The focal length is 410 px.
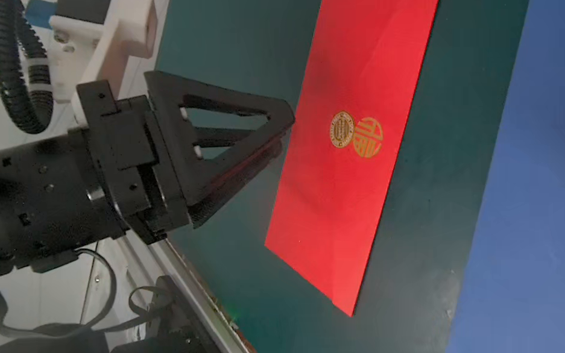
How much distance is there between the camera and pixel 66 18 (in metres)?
0.25

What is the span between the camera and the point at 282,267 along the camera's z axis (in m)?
0.33

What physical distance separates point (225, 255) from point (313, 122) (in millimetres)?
153

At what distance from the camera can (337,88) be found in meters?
0.29

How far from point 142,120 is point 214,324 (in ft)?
0.79

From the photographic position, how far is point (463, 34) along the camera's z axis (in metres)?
0.21

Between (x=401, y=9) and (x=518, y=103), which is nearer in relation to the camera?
(x=518, y=103)

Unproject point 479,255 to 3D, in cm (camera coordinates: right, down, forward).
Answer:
(10.3, 3.9, 19.6)

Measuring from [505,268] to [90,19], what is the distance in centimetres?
25.6

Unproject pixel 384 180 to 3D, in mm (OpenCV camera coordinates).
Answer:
(66, 2, 250)

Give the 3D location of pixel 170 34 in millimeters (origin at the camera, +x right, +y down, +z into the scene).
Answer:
(-121, -154, 515)

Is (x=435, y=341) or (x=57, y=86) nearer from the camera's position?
(x=435, y=341)

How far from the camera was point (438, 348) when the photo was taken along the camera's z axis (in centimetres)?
21.3

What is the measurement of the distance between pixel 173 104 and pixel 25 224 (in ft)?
0.26

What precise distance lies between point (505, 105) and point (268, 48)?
8.77 inches

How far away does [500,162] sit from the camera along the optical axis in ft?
0.62

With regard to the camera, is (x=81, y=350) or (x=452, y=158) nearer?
(x=452, y=158)

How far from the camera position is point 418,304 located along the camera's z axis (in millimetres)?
225

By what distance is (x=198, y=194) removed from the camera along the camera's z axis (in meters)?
0.21

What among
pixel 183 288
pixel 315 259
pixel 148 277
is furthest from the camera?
pixel 148 277

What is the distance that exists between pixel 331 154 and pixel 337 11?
9.7 cm

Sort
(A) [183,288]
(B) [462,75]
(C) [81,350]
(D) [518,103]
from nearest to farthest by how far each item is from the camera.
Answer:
(D) [518,103], (B) [462,75], (C) [81,350], (A) [183,288]

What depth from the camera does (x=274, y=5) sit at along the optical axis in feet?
1.17
